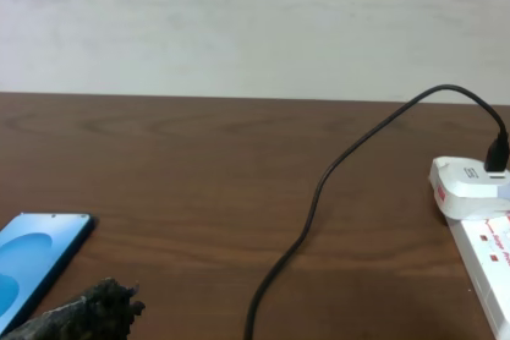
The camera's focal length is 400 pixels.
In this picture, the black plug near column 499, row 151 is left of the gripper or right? right
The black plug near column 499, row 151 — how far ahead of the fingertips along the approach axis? 0.238 meters
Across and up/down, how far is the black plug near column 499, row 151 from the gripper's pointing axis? right 0.158 meters, down 0.061 meters
